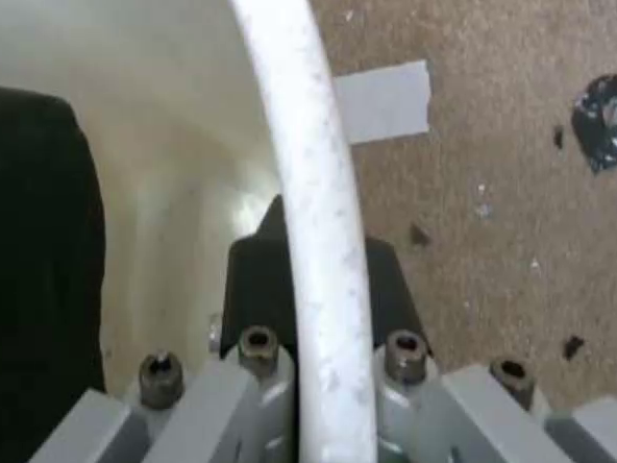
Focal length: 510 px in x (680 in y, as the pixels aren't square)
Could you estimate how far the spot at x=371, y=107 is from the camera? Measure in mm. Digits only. 440
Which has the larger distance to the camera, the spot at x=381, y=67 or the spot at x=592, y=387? spot at x=381, y=67
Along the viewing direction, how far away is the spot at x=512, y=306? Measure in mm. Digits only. 394
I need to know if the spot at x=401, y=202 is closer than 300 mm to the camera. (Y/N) N
